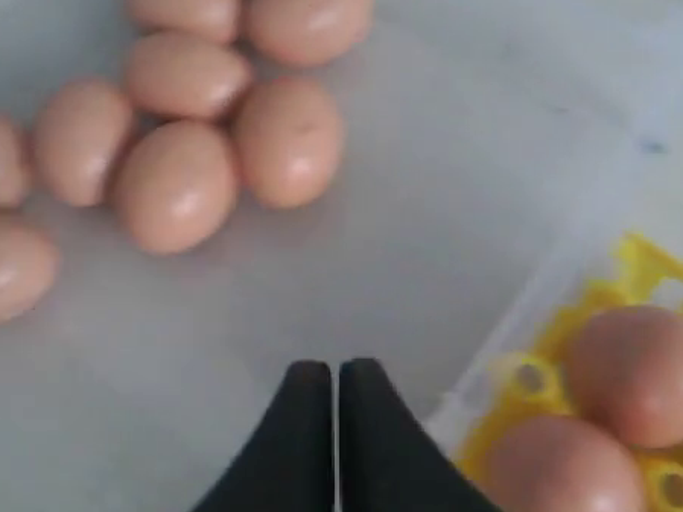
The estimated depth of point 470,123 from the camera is 34 centimeters.
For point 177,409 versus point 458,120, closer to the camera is point 177,409.
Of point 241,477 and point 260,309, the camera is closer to point 241,477.
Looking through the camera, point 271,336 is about 30 centimeters away.
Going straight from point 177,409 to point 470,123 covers 18 centimeters.
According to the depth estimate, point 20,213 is 32 centimeters from the camera.
